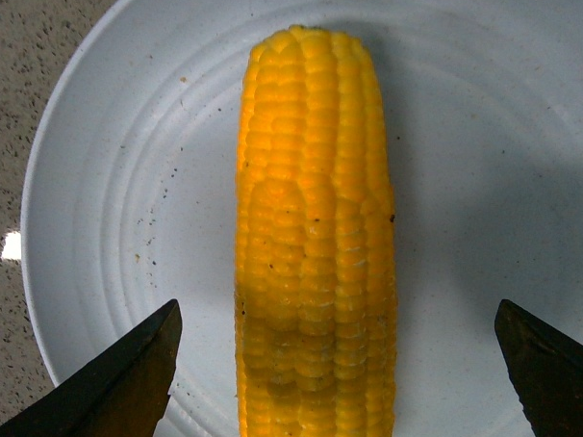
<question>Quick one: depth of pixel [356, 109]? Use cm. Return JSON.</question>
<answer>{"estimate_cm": 9.2}</answer>
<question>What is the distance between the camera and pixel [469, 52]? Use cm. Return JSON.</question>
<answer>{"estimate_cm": 11.3}</answer>
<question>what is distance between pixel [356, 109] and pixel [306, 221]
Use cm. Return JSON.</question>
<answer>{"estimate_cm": 3.0}</answer>
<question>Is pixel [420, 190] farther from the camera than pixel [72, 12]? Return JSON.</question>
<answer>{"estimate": false}</answer>
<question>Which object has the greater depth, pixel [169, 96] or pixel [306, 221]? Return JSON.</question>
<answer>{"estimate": "pixel [169, 96]"}</answer>
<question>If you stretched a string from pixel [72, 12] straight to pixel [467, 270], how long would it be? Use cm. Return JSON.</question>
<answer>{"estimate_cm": 17.5}</answer>
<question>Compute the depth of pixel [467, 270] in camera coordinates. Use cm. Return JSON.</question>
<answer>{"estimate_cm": 12.8}</answer>
